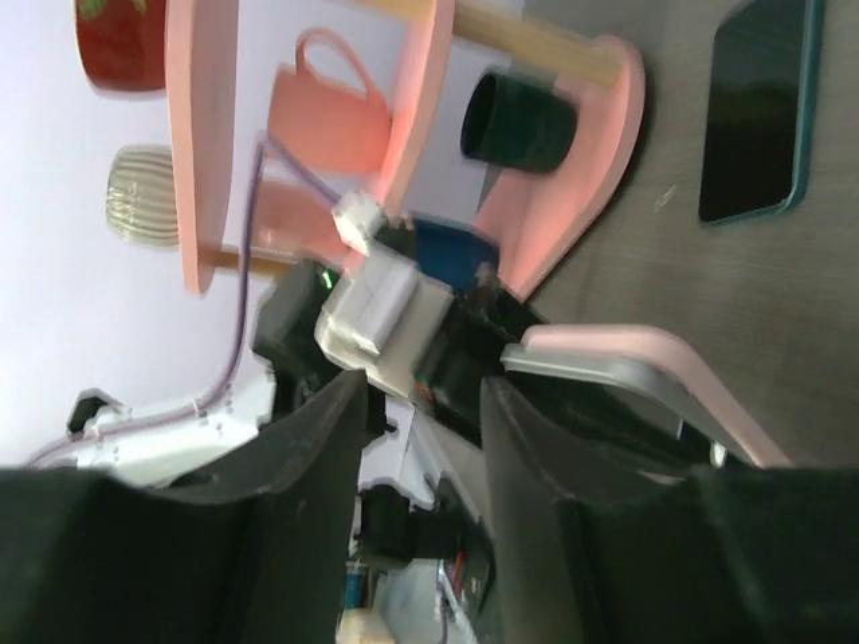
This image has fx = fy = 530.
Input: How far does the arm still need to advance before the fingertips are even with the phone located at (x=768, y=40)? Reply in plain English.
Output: Around 0.254 m to go.
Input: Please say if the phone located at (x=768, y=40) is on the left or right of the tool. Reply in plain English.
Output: That's right.
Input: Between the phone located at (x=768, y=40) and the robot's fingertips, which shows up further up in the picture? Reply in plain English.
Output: In the picture, the phone located at (x=768, y=40) appears further up.
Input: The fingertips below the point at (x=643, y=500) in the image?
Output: No.
